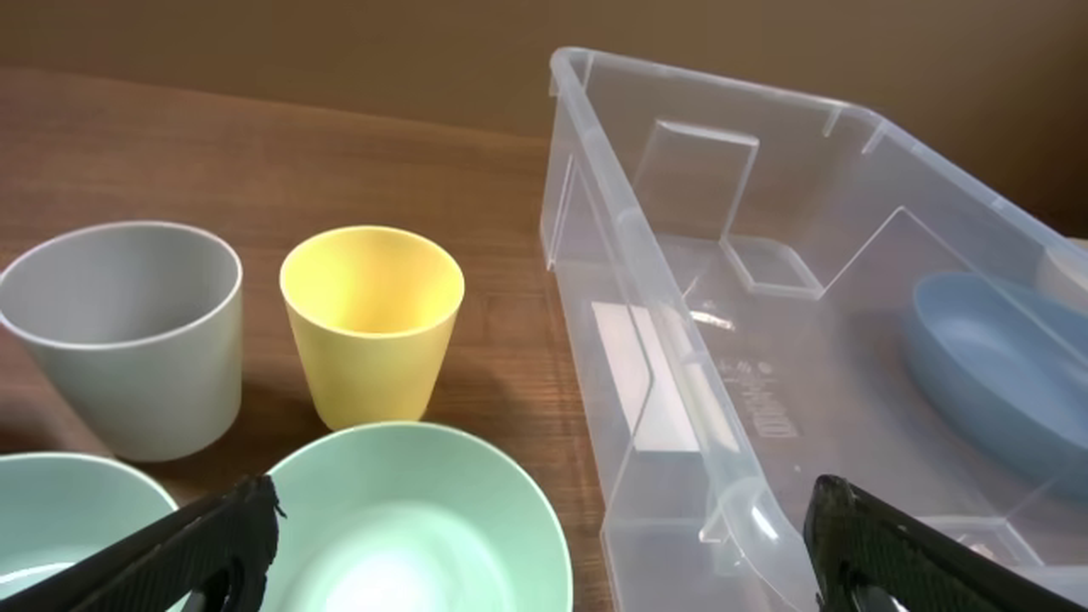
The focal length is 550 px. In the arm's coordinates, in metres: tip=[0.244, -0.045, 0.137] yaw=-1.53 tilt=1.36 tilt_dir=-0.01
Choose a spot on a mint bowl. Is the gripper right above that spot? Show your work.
Mint bowl: at (427, 527)
Going straight down, the gripper lands: below the image
Error right in the image: about -0.020 m
Error up in the image: about 0.076 m
Image right, in the arm's axes = (cos(yaw), sin(yaw)) = (cos(-1.53), sin(-1.53)) = (0.041, -0.999)
Image up, in the arm's axes = (-sin(yaw), cos(yaw)) = (0.999, 0.041)
Move = error right * image right + error up * image up = -0.020 * (0.041, -0.999) + 0.076 * (0.999, 0.041) = (0.075, 0.023) m
Target = tip + move = (0.244, -0.045) + (0.075, 0.023) = (0.319, -0.022) m
Length of the move = sqrt(0.075^2 + 0.023^2) = 0.078 m
Lined up (within 0.02 m)? 0.078 >= 0.02, so no
